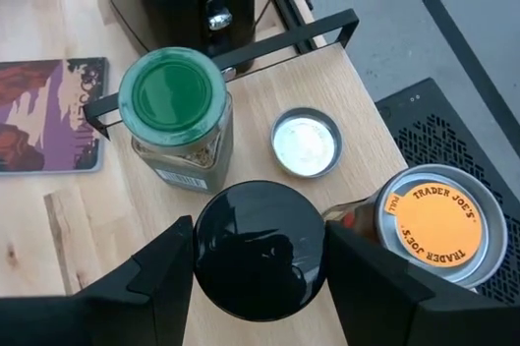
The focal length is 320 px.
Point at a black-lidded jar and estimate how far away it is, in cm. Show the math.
Pixel: (258, 245)
Opposite edges: (260, 181), (260, 321)
Size in the image = 321 − 181 = 140 px
Actual size ≈ 4.3 cm
Depth = focal length × actual size / size in the image = 320 × 4.3 / 140 = 9.8 cm
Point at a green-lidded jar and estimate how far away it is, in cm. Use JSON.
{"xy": [172, 93], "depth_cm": 12.8}
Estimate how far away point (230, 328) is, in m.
0.206
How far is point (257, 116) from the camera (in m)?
0.240
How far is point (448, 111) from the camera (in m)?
0.586
